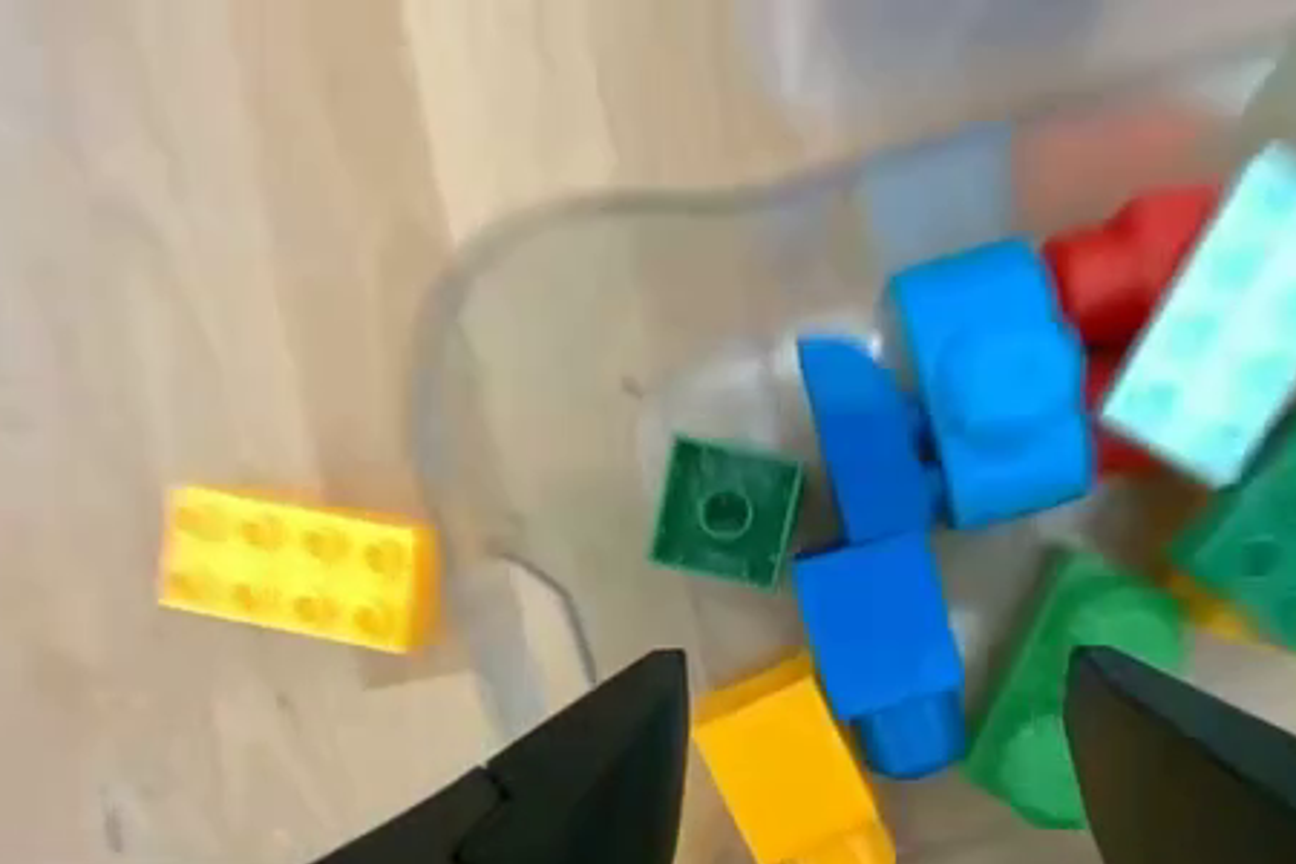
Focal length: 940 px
The width across the blue brick at x=995, y=347 works out to 1.3 in.
The width across the yellow brick at x=303, y=571 works out to 1.2 in.
The width across the small green brick at x=732, y=485 works out to 1.2 in.
Looking at the blue brick at x=995, y=347 and the yellow brick at x=303, y=571, the one further back is the yellow brick.
The real-world length of the blue brick at x=995, y=347 comes to approximately 2.3 in.
In real life, the yellow brick at x=303, y=571 is about 2.6 in long.
